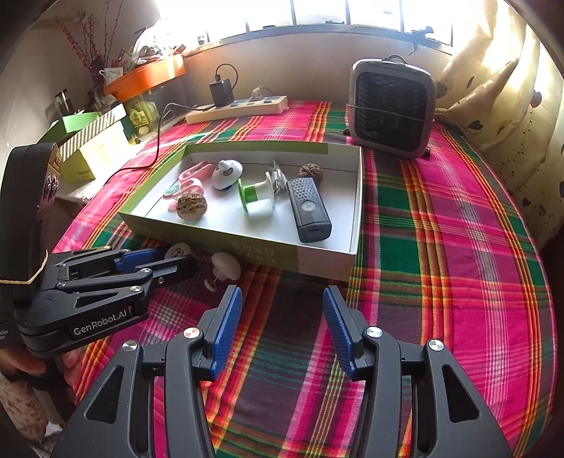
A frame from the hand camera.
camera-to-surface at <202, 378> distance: 6 centimeters
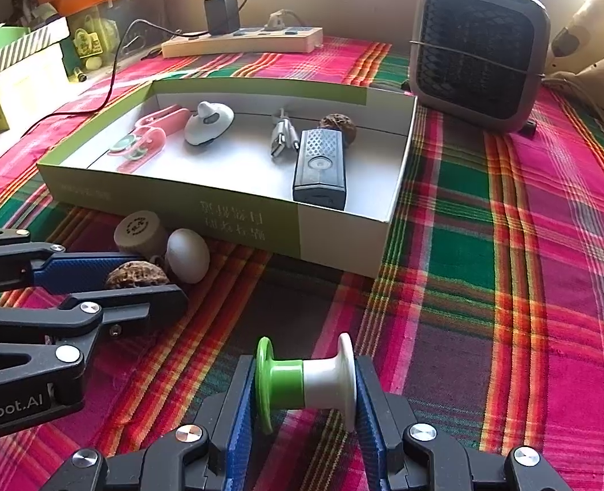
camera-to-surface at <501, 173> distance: 22 centimeters
